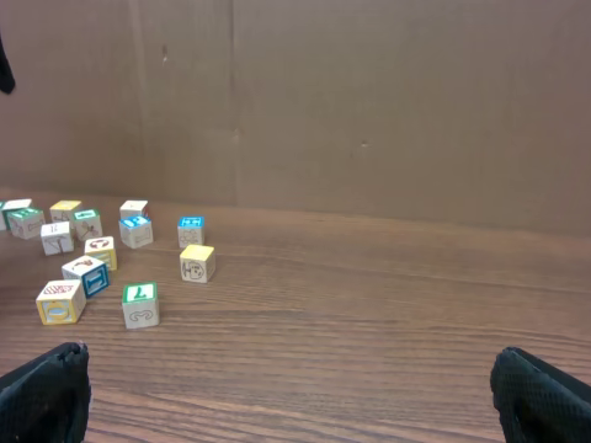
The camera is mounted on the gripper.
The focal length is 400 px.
A string stretched from the brown cardboard wall located at (405,111) to the spot at (228,293) would measure 13.7 inches.
A string stretched from the spot at (4,291) to the spot at (552,195) would measure 28.2 inches.
A string stretched from the spot at (555,35) to the spot at (230,22) would measure 16.5 inches.
A string stretched from the spot at (496,334) to the spot at (186,175) would measure 19.2 inches.
